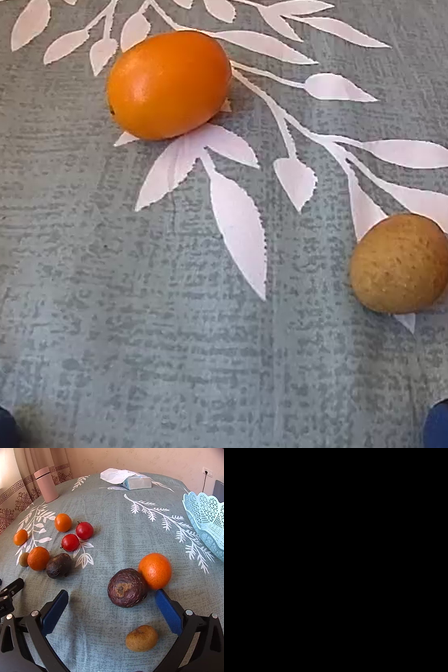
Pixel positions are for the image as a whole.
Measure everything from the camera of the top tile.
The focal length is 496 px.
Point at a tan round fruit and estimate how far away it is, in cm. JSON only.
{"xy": [401, 262], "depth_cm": 11.7}
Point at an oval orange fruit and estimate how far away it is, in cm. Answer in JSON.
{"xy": [167, 85], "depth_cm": 15.1}
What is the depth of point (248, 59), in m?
0.199
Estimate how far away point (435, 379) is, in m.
0.118
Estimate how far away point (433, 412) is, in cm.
10.3
